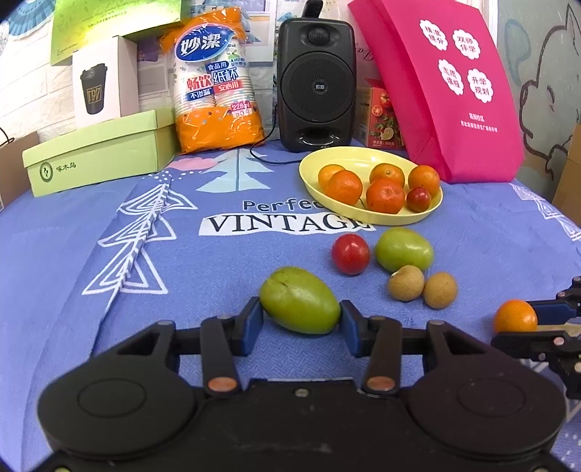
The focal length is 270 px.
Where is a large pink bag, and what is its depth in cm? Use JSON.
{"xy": [454, 91], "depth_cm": 34.9}
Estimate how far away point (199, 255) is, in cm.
21.1
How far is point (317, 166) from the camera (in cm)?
34.9
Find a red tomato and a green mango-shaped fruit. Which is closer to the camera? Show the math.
Red tomato: at (350, 253), depth ≈ 19.6 cm
Green mango-shaped fruit: at (300, 300), depth ≈ 13.2 cm
Compare the depths: 13.2 < 19.6
Closer: green mango-shaped fruit
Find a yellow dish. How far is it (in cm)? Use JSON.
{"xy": [363, 216], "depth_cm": 26.2}
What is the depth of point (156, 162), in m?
0.340
